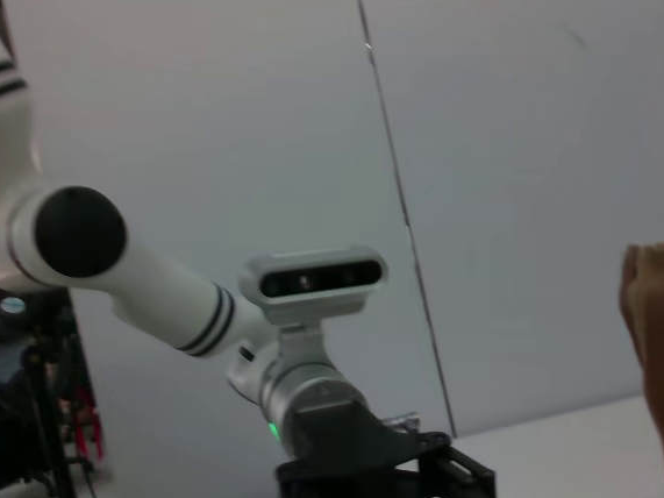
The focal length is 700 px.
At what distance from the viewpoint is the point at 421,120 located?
2.772 feet

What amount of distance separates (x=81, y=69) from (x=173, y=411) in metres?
0.431

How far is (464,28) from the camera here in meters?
0.836

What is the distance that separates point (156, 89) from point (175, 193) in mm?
127

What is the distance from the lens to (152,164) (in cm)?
86.7

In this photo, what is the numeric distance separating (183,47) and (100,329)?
1.181 feet

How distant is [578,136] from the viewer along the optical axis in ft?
2.751

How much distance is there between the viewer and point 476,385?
0.863 metres

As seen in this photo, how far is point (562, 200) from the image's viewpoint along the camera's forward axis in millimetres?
844

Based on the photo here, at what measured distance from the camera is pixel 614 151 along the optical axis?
0.838 m

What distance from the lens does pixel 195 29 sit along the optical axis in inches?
33.60

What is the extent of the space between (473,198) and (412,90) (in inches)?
5.86

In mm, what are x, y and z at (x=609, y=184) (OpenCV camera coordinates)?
(332, -77, 841)

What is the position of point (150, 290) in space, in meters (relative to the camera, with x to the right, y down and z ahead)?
(-0.128, 0.029, 0.503)

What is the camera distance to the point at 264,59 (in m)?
0.852

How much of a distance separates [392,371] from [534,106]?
36.3 cm

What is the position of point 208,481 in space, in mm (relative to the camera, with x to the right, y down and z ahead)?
(-154, 290, 884)

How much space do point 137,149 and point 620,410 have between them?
2.161 feet
